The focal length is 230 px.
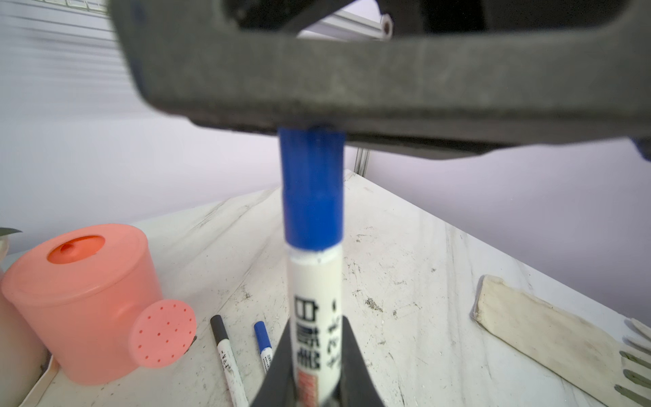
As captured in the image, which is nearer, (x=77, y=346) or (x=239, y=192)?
(x=77, y=346)

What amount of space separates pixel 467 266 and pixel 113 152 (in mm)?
658

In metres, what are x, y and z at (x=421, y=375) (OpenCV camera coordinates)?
(0.122, 0.195, 0.272)

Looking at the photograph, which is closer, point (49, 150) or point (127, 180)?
point (49, 150)

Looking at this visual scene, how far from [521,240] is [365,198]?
35.9 centimetres

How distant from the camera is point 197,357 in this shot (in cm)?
25.9

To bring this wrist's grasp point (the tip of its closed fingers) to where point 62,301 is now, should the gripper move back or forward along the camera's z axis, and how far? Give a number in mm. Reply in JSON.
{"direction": "forward", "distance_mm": 79}

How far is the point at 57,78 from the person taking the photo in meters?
0.309

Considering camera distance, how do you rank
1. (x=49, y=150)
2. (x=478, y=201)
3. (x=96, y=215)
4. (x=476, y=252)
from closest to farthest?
(x=49, y=150) → (x=96, y=215) → (x=476, y=252) → (x=478, y=201)

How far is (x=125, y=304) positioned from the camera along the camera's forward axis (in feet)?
0.669

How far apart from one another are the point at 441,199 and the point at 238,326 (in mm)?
571

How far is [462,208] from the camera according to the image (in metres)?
0.591

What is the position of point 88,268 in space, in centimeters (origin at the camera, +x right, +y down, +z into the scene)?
(-19.8, 5.5, 19.6)

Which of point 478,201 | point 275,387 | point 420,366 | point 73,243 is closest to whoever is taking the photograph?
point 275,387

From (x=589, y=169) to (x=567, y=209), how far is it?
0.077m

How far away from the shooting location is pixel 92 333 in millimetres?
195

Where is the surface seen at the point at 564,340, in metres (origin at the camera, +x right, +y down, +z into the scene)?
(0.347, 0.185, 0.324)

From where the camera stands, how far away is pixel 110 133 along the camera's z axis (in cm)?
36.5

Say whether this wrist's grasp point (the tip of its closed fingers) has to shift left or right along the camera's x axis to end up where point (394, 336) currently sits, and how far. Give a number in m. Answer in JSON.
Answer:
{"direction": "right", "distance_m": 0.102}

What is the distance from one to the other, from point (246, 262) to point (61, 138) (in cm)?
31.6

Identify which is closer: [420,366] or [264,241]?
[420,366]

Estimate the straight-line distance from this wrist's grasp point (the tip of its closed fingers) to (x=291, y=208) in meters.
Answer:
0.069

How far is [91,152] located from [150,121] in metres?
0.094

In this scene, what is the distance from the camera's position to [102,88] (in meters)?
0.340

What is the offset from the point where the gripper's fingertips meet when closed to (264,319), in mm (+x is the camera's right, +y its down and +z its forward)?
(-72, 98, 212)

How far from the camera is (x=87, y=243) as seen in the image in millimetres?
232

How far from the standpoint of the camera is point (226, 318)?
0.986 feet
